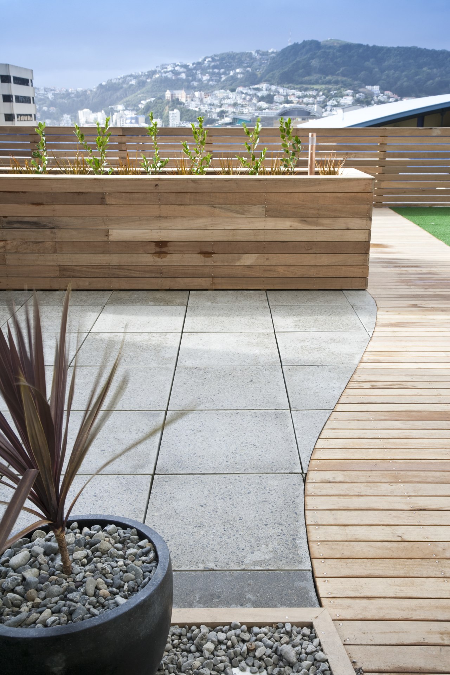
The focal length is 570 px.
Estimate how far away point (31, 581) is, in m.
1.206
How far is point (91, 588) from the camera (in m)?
1.202
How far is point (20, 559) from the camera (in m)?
1.270
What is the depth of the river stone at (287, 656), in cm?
139.8
